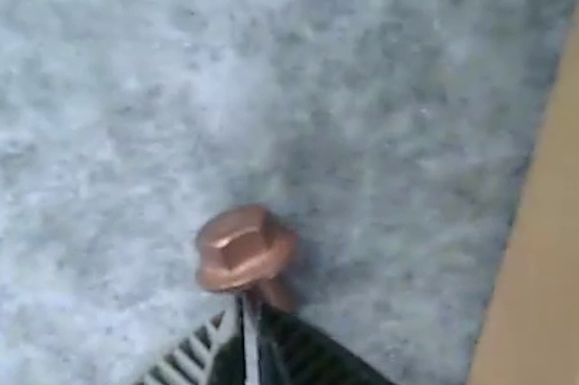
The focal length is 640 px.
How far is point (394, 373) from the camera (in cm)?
14.0
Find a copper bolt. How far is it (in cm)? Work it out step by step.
Pixel: (246, 250)
Edges: (243, 291), (249, 205)
Apparent size = √((249 − 243)² + (291 − 205)²) = 86 px
Actual size ≈ 1.5 cm
Distance = focal length × actual size ÷ apparent size = 640 × 1.5 ÷ 86 = 11.2 cm
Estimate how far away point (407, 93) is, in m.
0.121
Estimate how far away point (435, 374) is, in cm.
14.1
